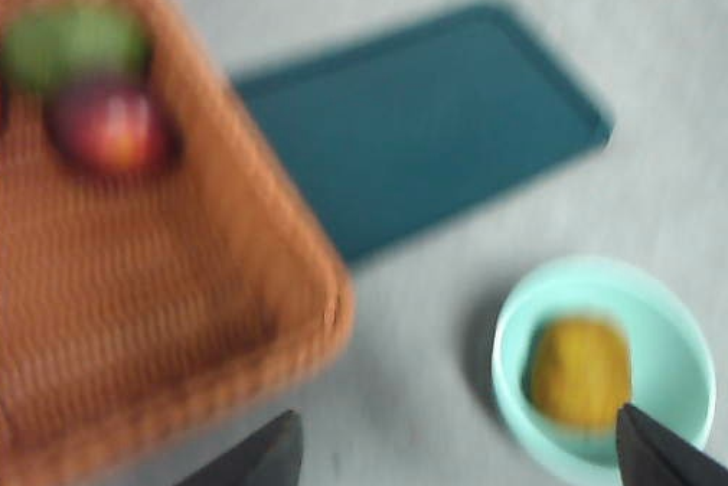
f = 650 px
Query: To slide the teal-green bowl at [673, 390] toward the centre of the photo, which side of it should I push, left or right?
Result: Right
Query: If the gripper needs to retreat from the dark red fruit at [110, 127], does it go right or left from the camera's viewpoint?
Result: Right
